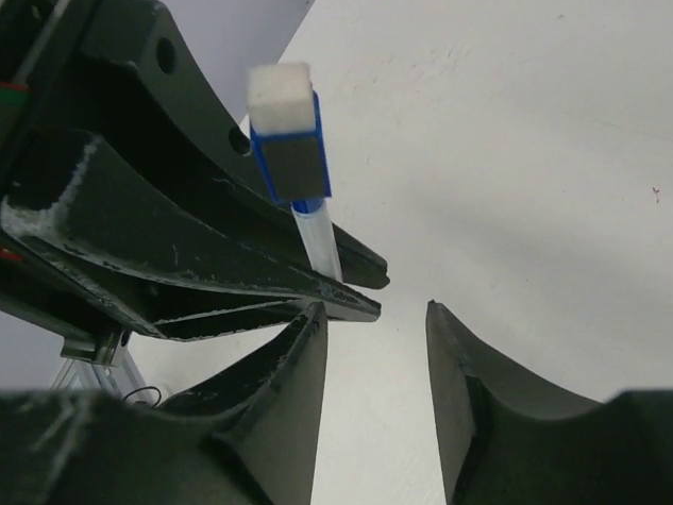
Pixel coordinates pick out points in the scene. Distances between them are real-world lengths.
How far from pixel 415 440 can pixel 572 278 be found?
0.158 meters

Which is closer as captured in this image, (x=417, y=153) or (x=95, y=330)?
(x=95, y=330)

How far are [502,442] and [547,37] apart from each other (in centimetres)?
39.3

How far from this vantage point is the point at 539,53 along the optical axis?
1.169 ft

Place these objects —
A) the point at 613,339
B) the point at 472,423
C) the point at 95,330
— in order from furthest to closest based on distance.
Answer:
the point at 613,339 > the point at 95,330 > the point at 472,423

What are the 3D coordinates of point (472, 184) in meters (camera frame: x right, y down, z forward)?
(0.109, -0.054, 0.358)

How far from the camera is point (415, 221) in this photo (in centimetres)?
38.4

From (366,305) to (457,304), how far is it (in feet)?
0.599

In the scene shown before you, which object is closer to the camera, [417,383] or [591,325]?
[591,325]

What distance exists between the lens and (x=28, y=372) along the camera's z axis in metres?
0.689

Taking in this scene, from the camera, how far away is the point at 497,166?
0.349 metres

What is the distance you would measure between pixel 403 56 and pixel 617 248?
28.9cm

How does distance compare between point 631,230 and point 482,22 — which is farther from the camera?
point 482,22

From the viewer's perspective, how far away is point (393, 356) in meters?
0.356

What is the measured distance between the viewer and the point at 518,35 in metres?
0.375

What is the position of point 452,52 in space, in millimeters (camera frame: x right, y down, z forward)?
(108, -185, 416)

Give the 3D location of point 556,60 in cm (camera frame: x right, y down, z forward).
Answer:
(17.3, -15.2, 34.5)

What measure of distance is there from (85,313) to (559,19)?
39.0cm

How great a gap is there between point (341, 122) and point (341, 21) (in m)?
0.148

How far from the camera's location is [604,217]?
0.936 feet

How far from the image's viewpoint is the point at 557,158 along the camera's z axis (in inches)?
12.54

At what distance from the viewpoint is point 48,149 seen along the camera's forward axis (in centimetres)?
9.1

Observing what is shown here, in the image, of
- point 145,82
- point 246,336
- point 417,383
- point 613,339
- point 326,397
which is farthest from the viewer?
point 246,336
